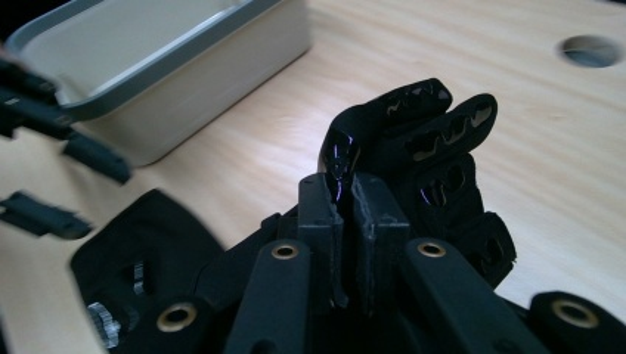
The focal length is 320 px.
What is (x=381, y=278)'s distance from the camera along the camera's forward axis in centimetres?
7.7

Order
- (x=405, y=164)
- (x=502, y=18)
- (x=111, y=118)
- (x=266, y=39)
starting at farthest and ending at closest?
(x=502, y=18) → (x=266, y=39) → (x=111, y=118) → (x=405, y=164)

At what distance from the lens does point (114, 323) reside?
0.692ft

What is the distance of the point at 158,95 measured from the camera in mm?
268

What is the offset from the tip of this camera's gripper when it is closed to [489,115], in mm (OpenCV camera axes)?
(61, -31, 14)

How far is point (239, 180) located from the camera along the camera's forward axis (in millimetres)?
284

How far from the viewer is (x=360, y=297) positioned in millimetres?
83

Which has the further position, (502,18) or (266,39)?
(502,18)

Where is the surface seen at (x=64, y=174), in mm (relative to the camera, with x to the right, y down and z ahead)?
(-253, -2, 325)

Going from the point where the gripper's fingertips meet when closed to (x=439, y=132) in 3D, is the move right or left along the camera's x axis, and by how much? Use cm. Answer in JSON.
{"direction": "right", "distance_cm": 3.5}

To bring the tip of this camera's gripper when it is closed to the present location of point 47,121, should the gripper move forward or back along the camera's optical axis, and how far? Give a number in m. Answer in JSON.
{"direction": "forward", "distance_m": 0.074}

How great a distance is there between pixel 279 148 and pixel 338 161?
0.648 ft

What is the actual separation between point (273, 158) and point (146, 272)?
135 mm

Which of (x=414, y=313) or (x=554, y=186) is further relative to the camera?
(x=554, y=186)

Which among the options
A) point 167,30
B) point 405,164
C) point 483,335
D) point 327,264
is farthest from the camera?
point 167,30

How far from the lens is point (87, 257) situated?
0.249 metres

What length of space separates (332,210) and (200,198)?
22.1cm

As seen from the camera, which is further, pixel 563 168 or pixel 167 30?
pixel 167 30

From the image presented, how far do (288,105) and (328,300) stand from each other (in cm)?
27.3

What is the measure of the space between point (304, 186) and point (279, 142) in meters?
0.210

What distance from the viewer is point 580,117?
0.264m

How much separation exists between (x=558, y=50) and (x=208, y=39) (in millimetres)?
331

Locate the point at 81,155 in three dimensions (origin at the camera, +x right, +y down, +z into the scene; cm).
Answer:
(-14.1, -1.3, 19.5)

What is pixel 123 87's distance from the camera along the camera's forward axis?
24.3 centimetres

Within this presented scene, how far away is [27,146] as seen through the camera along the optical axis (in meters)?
0.360

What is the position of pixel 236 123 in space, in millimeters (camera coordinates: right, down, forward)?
(-77, -54, 326)

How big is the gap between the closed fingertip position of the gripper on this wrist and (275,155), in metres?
0.188
